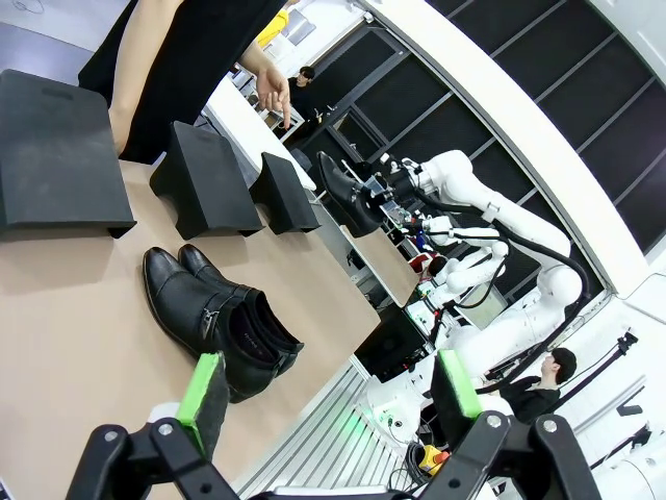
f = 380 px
1. Relative to the camera, is the spot at (519,27) farther off than the spot at (286,173)? (Y/N)
Y
2. For this photo, is the spot at (387,361) or the spot at (625,215) closer to the camera? Use a full sentence.
Between the spot at (387,361) and the spot at (625,215), the one that comes first in depth is the spot at (387,361).
3. Measure how far the spot at (519,27) and the spot at (286,173) are from each other. Use a full sentence.
A string stretched from the spot at (519,27) to the spot at (286,173) would measure 4.01 metres.
4. Say the depth of the spot at (238,157). Use a full sentence.
From the viewpoint of this photo, the spot at (238,157) is 1.30 metres away.
5. please estimate depth for the spot at (609,201)
Use a full sentence.
Along the camera's viewing axis, the spot at (609,201) is 3.32 metres out.
6. depth from camera for the spot at (581,344)
Use a full sentence.
The range from the camera to the spot at (581,344) is 3.15 metres.
7. What is the distance between the spot at (609,201) and the spot at (387,361), measured point to point? Use a full sentence.
The spot at (609,201) and the spot at (387,361) are 3.14 metres apart.
